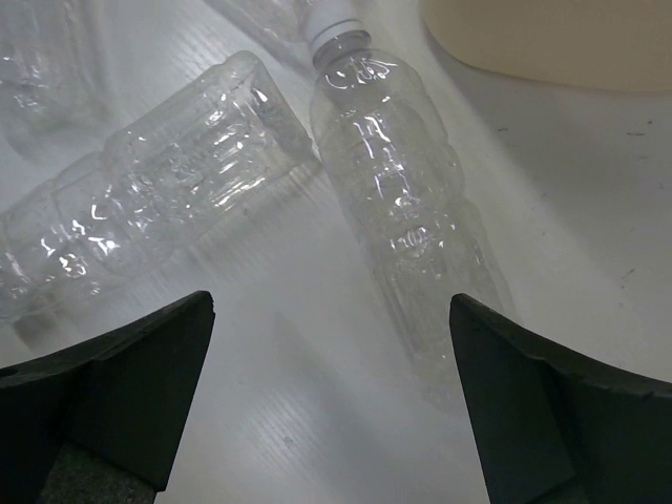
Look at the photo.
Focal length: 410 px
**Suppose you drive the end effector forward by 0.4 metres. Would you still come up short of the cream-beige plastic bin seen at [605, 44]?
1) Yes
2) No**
2

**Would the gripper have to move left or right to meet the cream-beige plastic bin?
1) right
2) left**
1

